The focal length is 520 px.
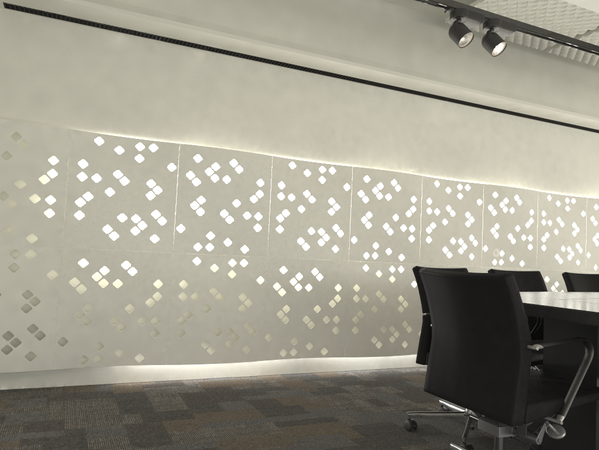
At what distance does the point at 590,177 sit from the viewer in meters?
4.69

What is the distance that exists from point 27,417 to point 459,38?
271 cm

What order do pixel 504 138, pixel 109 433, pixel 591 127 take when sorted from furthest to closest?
pixel 591 127 → pixel 504 138 → pixel 109 433

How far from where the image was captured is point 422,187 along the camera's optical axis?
3.83m

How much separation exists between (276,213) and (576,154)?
2.97m

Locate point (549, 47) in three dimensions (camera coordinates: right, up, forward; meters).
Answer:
(1.98, 1.40, 4.12)

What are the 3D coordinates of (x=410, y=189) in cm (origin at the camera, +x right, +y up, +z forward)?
(81, 26, 378)

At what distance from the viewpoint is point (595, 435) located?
179 cm

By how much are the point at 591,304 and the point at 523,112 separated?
2.78 m

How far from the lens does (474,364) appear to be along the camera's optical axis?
65.7 inches

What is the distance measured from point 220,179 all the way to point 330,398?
1.44 meters

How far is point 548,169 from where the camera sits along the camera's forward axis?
4.47 meters

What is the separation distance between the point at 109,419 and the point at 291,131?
2046 millimetres

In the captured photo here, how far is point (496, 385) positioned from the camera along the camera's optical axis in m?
1.59

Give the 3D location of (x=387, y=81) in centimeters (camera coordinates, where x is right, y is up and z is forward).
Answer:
(62, 100, 364)

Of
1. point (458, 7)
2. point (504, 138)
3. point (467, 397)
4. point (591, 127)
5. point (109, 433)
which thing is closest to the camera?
point (467, 397)

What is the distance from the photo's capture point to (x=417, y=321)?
3773 mm

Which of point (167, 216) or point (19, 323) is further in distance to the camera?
point (167, 216)

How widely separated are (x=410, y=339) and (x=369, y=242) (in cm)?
77

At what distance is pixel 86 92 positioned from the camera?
2.95m

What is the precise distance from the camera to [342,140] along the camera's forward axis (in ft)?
11.9

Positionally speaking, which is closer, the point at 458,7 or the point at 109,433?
the point at 109,433

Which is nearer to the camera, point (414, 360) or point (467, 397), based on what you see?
point (467, 397)
